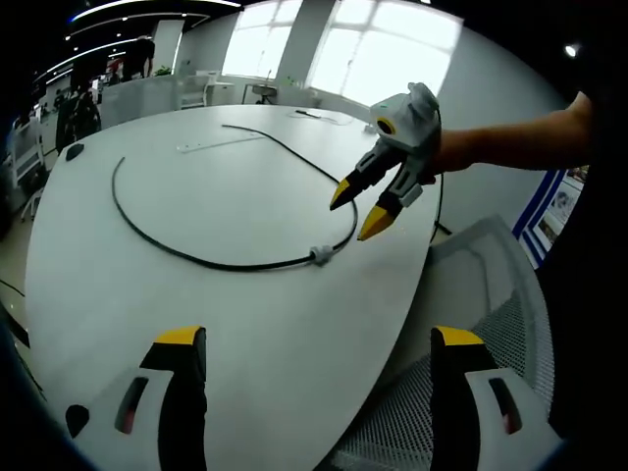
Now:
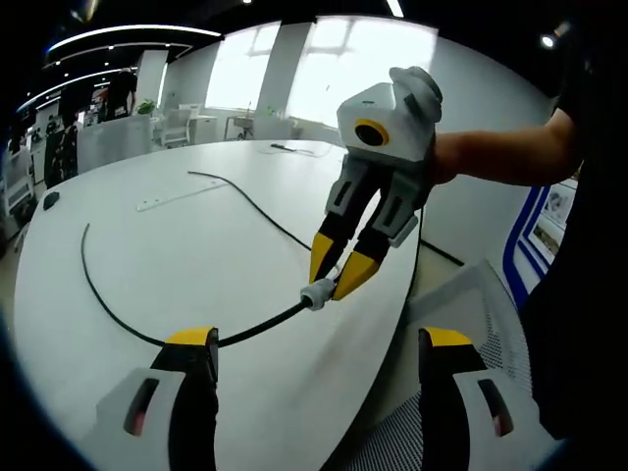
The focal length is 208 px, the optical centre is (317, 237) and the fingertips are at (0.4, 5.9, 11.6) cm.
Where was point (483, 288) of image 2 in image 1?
[499, 237]
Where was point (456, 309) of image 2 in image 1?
[475, 251]
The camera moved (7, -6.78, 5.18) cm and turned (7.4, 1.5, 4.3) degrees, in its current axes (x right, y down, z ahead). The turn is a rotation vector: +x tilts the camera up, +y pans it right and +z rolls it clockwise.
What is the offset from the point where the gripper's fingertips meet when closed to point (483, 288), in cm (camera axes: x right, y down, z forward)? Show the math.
Match in image 1: (499, 237)
Lens distortion: too large to triangulate
Depth by eye ≈ 22.4 cm
Right of the camera ≈ 24.0 cm
Down from the camera ≈ 7.5 cm
From the fingertips = (right, down, depth) − fingertips = (24.0, 7.5, 22.4) − (0.4, 5.9, 11.6) = (23.6, 1.6, 10.8) cm
Would the fingertips close on that exact spot? no
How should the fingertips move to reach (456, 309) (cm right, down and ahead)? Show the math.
Match in image 1: (475, 251)
Lens distortion: too large to triangulate
Depth by eye ≈ 25.4 cm
Right of the camera ≈ 21.4 cm
Down from the camera ≈ 11.1 cm
From the fingertips = (right, down, depth) − fingertips = (21.4, 11.1, 25.4) − (0.4, 5.9, 11.6) = (21.0, 5.2, 13.8) cm
Would the fingertips close on that exact spot? no
